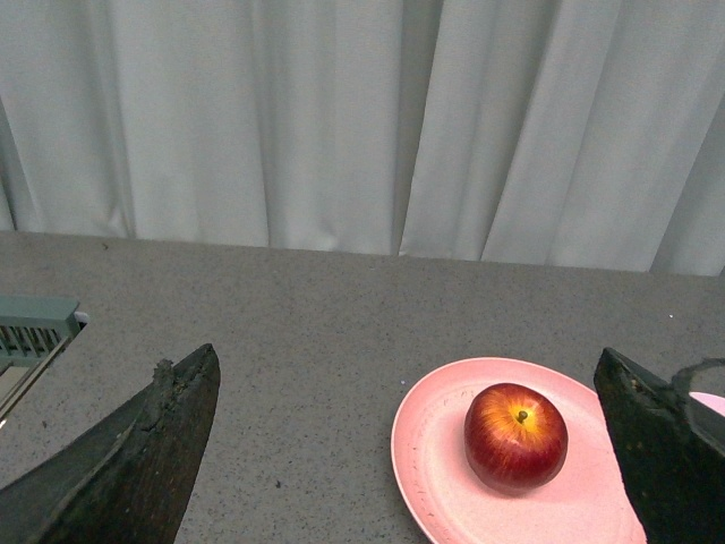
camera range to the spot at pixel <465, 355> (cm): 51.8
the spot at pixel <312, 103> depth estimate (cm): 58.3
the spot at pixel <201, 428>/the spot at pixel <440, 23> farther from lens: spot at pixel <440, 23>
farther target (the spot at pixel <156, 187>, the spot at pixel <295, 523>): spot at pixel <156, 187>
